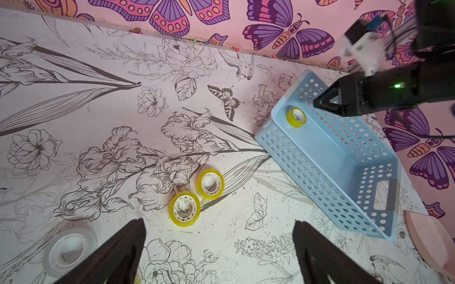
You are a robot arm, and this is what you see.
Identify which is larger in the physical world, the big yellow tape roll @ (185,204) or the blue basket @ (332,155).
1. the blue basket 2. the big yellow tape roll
1

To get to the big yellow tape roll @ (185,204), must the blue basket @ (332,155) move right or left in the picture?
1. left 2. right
1

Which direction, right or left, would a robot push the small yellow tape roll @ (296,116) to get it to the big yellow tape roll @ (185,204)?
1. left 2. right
1

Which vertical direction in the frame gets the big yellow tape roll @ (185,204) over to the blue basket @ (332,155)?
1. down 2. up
2

